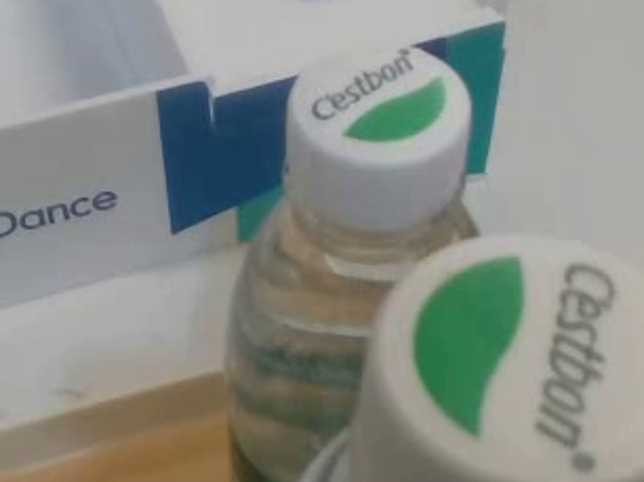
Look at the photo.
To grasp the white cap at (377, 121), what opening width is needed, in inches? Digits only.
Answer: 1.2
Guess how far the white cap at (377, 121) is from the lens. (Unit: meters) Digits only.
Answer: 0.219
